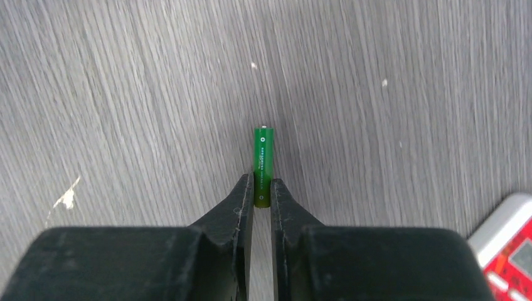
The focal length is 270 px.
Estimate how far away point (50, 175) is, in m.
0.148
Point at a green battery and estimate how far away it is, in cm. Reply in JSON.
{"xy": [263, 162], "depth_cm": 13.9}
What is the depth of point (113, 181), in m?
0.150
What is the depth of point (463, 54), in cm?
14.9
